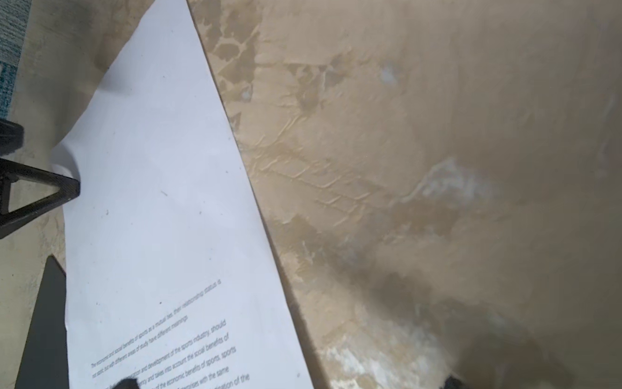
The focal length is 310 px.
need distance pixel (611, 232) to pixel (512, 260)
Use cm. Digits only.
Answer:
2
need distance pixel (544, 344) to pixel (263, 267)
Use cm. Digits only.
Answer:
11
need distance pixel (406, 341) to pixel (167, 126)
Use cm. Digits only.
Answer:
19
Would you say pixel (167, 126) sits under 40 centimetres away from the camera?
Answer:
Yep
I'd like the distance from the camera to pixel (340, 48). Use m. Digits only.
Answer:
0.14
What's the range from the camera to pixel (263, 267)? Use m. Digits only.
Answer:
0.15
